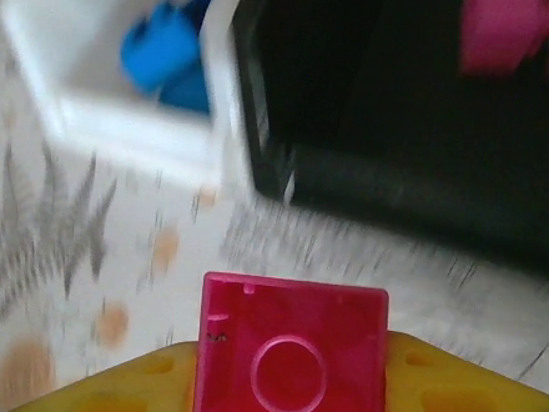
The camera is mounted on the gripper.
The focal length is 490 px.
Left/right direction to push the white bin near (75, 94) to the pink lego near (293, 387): right.
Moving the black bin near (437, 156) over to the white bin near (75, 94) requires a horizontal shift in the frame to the left.
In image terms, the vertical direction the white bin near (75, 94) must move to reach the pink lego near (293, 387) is down.
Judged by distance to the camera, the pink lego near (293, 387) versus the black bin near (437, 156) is closer.
